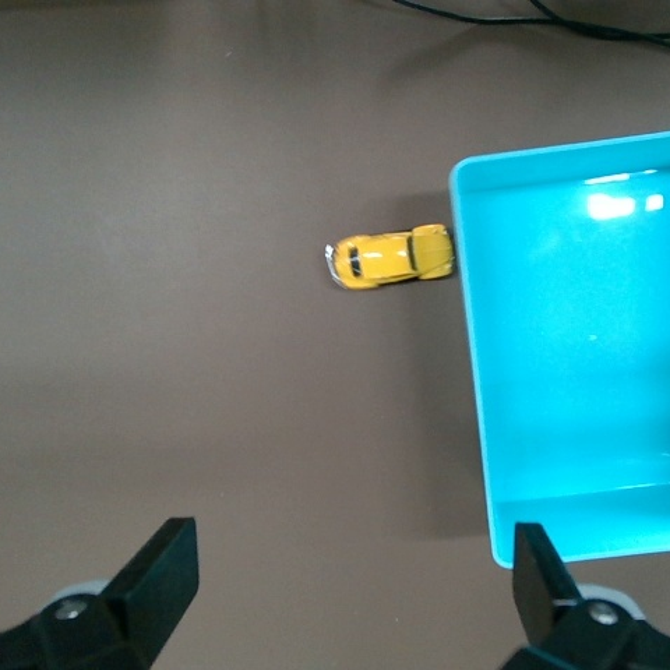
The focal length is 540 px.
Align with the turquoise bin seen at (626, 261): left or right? My answer: right.
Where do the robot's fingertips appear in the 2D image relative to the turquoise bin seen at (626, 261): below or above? The robot's fingertips appear below the turquoise bin seen at (626, 261) in the 2D image.
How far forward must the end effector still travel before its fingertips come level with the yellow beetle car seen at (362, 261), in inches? Approx. 13.2 in.
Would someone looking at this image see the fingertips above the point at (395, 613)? Yes.
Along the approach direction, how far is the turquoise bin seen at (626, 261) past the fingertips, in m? About 0.345 m.
